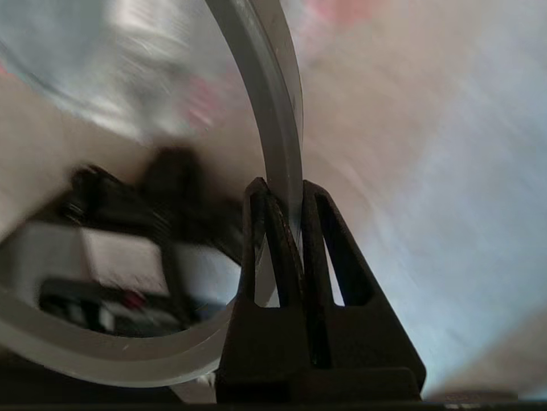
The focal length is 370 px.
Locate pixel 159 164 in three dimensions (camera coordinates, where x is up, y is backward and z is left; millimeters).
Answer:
(67, -599, 189)

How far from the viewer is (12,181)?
0.703 meters

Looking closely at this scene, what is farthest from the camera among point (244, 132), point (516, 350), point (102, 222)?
point (516, 350)

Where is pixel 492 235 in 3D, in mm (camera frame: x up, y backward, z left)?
(-56, -694, -411)

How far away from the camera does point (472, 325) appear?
2.769 ft

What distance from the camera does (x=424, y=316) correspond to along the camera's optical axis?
0.844 meters

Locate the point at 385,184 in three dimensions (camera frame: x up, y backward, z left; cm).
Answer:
(3.8, -64.8, -19.5)

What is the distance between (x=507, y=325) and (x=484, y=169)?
1.418ft

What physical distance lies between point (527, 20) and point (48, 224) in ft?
2.151

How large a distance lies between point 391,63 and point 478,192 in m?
0.285

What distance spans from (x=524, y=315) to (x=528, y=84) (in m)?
0.535

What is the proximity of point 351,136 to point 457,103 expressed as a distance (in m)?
0.161

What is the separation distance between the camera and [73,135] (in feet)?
2.043

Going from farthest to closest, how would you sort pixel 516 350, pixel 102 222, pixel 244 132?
pixel 516 350
pixel 244 132
pixel 102 222

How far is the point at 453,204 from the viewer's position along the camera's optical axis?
0.660 m

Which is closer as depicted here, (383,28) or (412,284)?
(383,28)

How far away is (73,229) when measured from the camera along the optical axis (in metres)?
0.429

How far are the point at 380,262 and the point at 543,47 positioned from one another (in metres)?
0.445

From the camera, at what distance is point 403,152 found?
0.607 m

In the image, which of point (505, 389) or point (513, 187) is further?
point (505, 389)

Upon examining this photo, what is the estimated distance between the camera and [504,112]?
55.3 cm

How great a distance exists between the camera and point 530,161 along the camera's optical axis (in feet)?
1.956
